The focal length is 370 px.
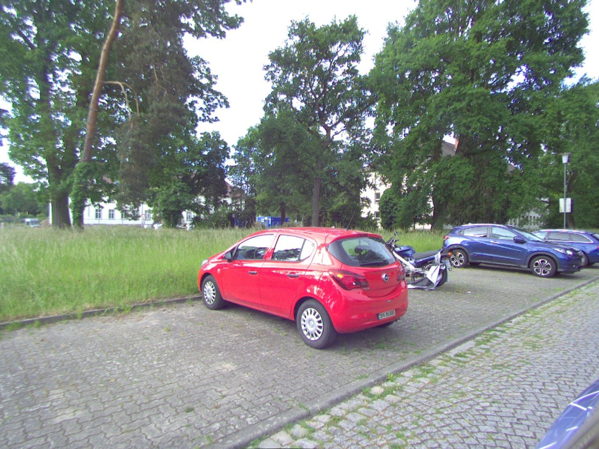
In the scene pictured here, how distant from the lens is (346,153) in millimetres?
28690

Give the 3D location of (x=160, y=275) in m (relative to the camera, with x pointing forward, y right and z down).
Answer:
(7.33, -2.77, 0.97)

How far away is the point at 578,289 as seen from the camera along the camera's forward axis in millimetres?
9388

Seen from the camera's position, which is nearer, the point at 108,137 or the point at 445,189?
the point at 108,137

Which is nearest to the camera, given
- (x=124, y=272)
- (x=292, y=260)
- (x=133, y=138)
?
(x=292, y=260)

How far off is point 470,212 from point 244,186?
30119 mm

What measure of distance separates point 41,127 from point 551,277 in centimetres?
2707

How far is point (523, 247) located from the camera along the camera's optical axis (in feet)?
40.3

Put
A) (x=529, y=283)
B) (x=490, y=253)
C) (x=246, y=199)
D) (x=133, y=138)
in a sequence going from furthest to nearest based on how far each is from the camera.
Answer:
(x=246, y=199) > (x=133, y=138) > (x=490, y=253) > (x=529, y=283)

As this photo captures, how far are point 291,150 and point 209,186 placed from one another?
28.0m

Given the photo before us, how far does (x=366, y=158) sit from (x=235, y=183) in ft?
80.5

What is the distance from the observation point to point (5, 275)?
20.4 ft

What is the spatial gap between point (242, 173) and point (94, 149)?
27.4 metres

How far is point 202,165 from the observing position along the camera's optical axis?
56.5 metres

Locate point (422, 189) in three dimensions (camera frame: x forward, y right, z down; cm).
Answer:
(3230, 1050, -292)

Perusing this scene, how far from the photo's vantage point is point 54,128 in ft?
74.7

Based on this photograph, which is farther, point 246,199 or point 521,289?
point 246,199

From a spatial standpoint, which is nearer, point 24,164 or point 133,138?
point 133,138

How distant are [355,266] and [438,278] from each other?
195 inches

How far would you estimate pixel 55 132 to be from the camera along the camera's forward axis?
82.4ft

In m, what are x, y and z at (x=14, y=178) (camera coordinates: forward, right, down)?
(34.65, -27.53, -4.24)

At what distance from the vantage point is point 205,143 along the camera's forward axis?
54331mm

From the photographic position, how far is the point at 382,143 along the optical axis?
29.1 meters
